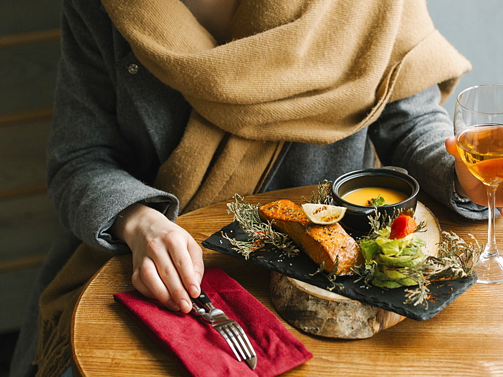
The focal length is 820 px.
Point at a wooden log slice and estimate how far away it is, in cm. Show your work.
Position in the image: (338, 306)
Endpoints: (289, 323), (436, 251)
Apparent size = √((436 − 289)² + (323 − 251)²) = 164 px
True size ≈ 16.1 cm
Depth = focal length × true size ÷ apparent size = 820 × 16.1 ÷ 164 = 80.5 cm
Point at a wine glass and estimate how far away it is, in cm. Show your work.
Position in the image: (494, 158)
Endpoints: (490, 84), (497, 281)
Apparent size = √((497 − 490)² + (281 − 84)²) = 197 px
True size ≈ 20.6 cm
Depth = focal length × true size ÷ apparent size = 820 × 20.6 ÷ 197 = 85.7 cm
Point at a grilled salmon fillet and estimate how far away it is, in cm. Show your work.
Position in the image: (315, 236)
Endpoints: (264, 205), (360, 263)
Apparent size = √((360 − 264)² + (263 − 205)²) = 112 px
True size ≈ 11.6 cm
Depth = focal length × true size ÷ apparent size = 820 × 11.6 ÷ 112 = 84.9 cm
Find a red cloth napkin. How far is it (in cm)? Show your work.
Position in the image: (213, 345)
Endpoints: (115, 300), (305, 361)
Apparent size = √((305 − 115)² + (361 − 300)²) = 200 px
True size ≈ 19.4 cm
Depth = focal length × true size ÷ apparent size = 820 × 19.4 ÷ 200 = 79.5 cm
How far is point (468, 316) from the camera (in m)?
0.82
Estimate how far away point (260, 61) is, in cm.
100.9
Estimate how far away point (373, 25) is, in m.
1.07
